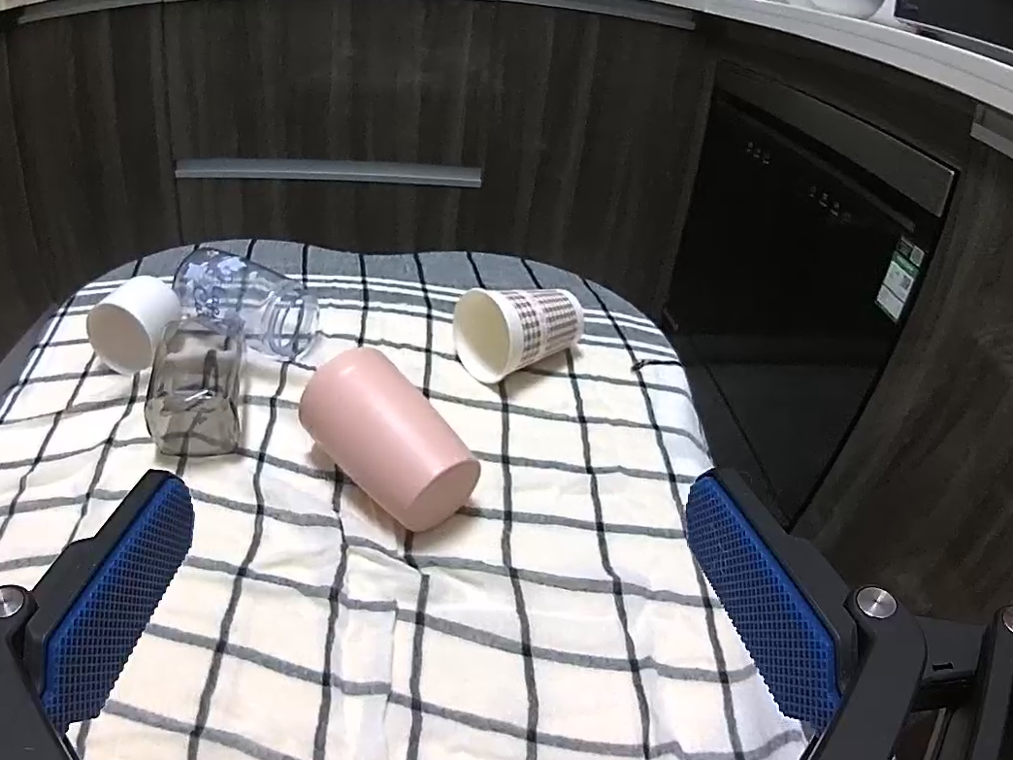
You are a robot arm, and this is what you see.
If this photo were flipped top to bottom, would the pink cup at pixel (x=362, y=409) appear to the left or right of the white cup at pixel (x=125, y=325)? right
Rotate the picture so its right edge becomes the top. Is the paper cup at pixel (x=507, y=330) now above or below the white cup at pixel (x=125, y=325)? above
